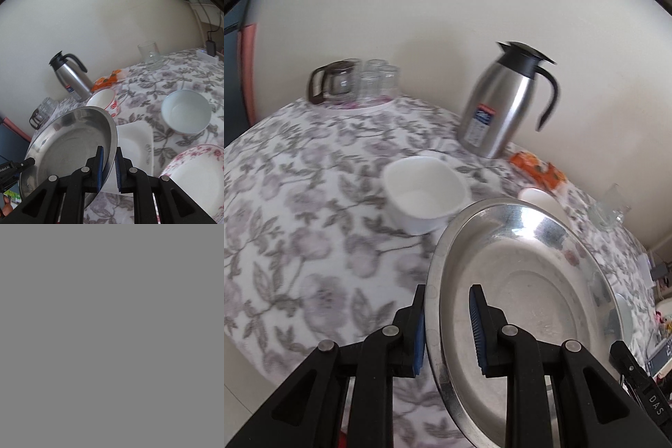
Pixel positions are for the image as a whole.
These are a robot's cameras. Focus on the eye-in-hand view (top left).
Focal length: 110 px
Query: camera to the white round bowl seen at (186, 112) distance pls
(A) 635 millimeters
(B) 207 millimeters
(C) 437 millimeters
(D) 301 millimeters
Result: B
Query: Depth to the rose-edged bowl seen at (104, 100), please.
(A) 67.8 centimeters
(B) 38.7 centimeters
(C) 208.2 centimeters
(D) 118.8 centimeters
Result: B
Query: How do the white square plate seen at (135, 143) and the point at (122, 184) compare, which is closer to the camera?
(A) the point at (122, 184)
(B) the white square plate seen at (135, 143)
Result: A
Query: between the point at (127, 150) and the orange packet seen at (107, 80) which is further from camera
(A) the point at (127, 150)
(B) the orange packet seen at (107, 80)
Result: B
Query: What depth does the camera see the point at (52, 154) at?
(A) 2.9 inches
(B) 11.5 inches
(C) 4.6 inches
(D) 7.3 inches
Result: D
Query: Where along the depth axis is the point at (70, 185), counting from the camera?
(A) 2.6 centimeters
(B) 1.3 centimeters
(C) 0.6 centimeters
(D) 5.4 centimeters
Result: D
